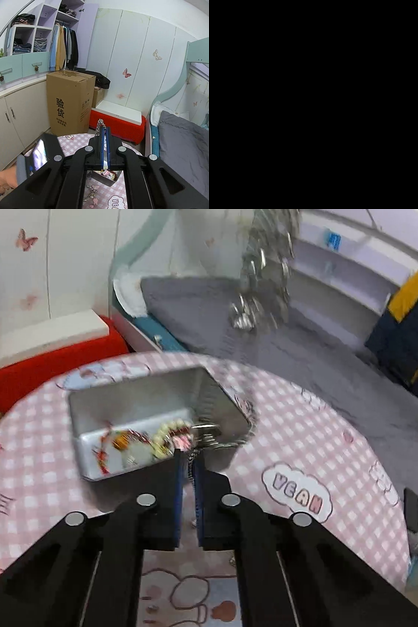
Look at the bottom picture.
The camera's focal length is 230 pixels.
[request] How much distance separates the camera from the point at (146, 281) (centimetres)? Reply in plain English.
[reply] Its depth is about 102.9 cm.
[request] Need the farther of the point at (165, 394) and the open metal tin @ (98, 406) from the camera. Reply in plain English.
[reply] The farther one is the point at (165, 394).
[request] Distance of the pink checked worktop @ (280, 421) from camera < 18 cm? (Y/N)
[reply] N
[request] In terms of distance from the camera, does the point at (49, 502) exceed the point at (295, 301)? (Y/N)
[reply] N
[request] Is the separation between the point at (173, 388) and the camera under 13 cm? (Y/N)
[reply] N
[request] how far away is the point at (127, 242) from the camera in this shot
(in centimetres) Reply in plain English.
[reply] It's roughly 95.8 cm from the lens.
